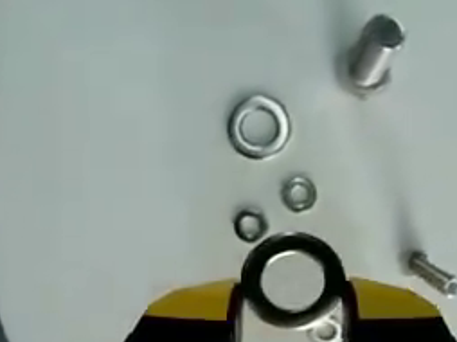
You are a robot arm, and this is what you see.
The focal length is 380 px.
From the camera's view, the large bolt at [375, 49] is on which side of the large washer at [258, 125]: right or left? right
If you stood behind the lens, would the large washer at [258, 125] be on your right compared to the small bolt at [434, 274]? no
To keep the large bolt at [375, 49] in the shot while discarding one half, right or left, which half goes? left
